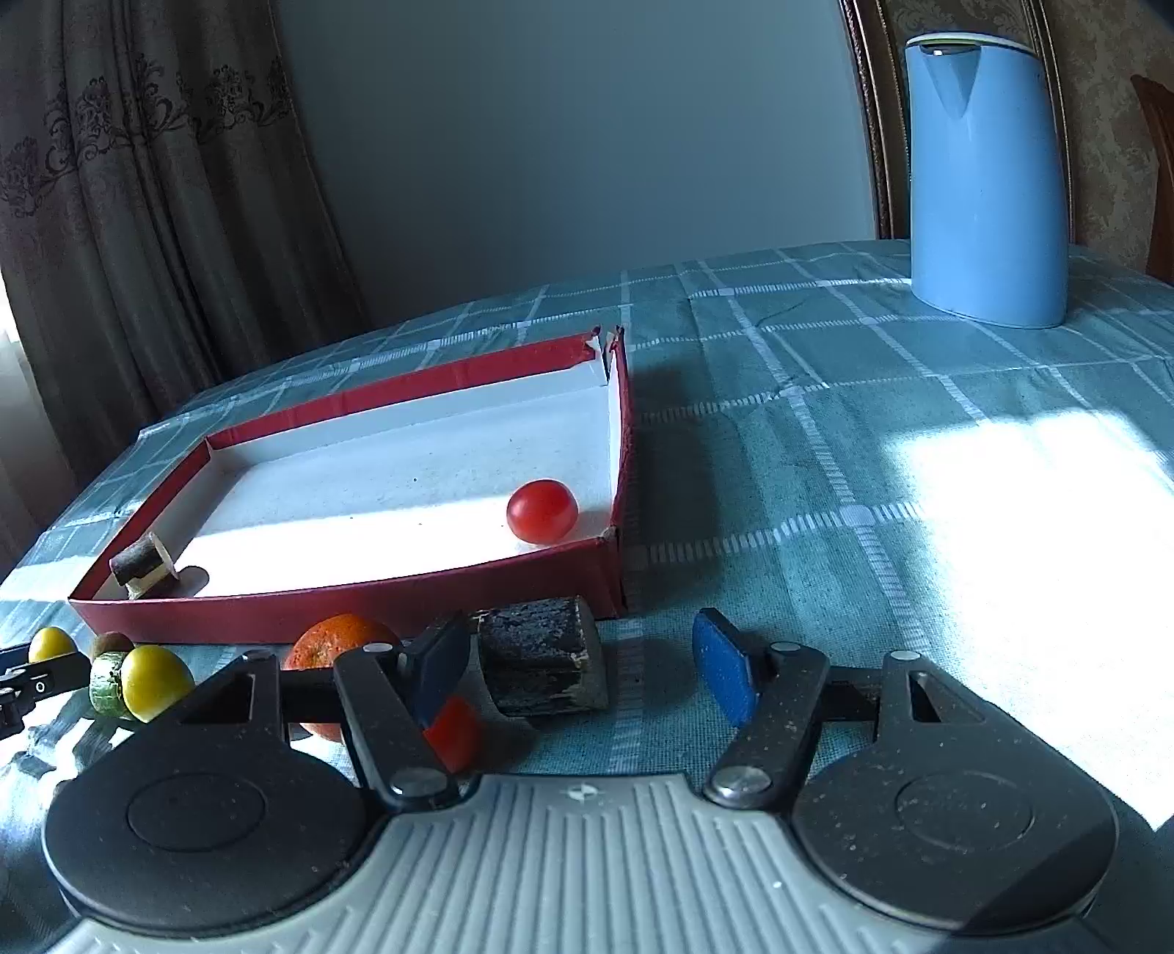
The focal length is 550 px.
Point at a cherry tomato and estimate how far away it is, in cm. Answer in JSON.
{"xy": [541, 512], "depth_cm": 21.2}
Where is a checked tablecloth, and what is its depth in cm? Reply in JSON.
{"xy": [880, 456], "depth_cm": 22.0}
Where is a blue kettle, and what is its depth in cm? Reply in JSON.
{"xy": [983, 177], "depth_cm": 26.8}
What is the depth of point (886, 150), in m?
0.68
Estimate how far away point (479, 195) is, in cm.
107.0
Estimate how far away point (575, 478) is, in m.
0.26
